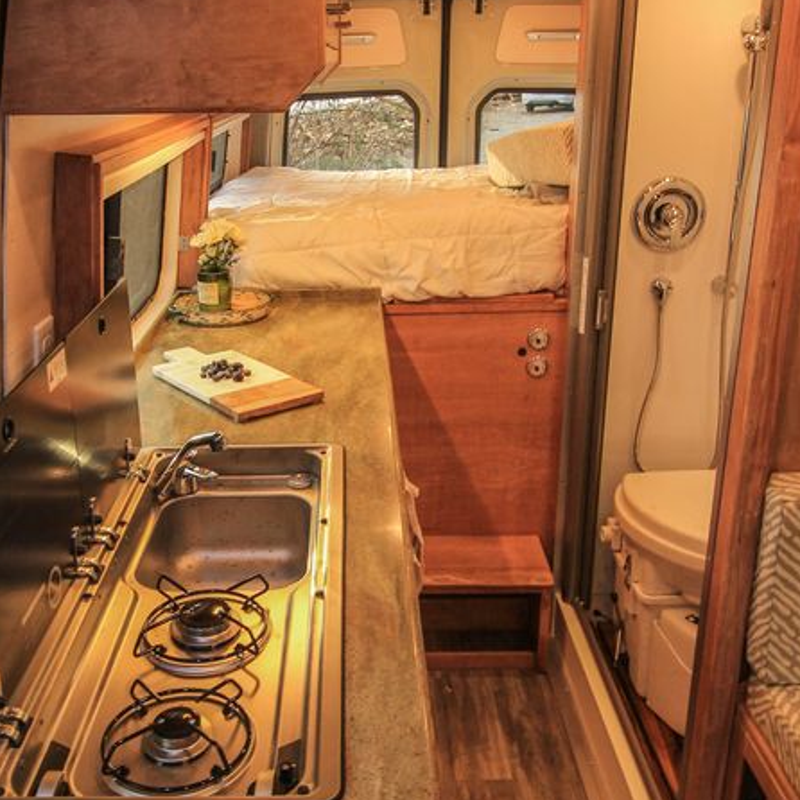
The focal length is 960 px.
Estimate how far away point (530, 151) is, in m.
3.422
